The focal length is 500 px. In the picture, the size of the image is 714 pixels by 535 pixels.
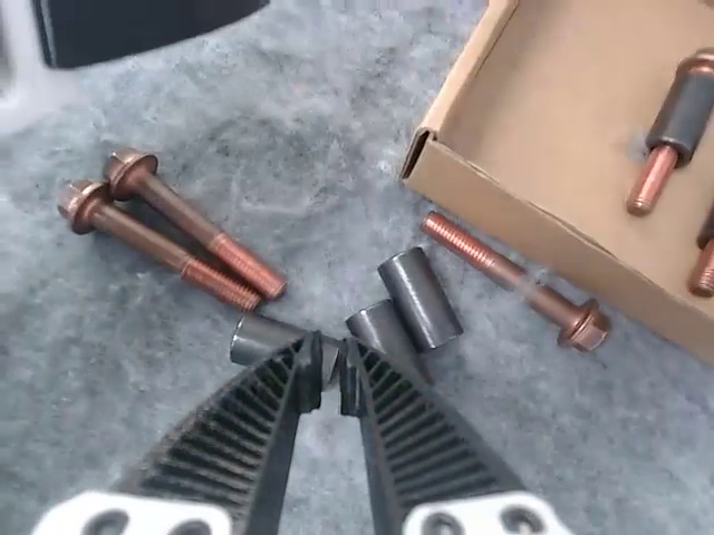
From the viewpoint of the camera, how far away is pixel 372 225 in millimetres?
192

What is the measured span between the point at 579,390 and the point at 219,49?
0.194m

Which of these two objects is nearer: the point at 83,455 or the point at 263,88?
the point at 83,455

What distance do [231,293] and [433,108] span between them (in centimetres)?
9.2

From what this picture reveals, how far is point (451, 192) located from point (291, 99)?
0.255 ft

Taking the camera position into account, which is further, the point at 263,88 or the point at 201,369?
the point at 263,88

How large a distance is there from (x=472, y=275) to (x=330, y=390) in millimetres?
68

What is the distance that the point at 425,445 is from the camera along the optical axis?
0.304ft

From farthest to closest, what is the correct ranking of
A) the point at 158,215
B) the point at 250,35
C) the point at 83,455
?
the point at 250,35, the point at 158,215, the point at 83,455

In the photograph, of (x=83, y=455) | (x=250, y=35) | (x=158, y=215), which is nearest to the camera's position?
(x=83, y=455)

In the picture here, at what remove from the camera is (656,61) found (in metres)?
0.227

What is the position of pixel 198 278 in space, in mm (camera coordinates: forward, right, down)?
(175, -60, 3)

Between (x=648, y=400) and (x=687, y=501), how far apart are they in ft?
0.119

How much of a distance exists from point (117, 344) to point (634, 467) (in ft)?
0.609

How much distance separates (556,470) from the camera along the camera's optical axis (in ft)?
0.579

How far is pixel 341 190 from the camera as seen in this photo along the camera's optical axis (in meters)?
0.195

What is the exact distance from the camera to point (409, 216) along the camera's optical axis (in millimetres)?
195

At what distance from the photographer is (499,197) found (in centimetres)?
16.1

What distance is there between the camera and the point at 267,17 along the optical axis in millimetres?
214

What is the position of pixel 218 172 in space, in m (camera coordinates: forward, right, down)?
(0.192, -0.058, -0.037)

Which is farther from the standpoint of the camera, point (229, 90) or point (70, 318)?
point (229, 90)

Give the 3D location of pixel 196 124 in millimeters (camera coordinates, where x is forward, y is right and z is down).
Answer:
(197, -67, -56)

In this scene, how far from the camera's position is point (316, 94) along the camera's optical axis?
0.205m
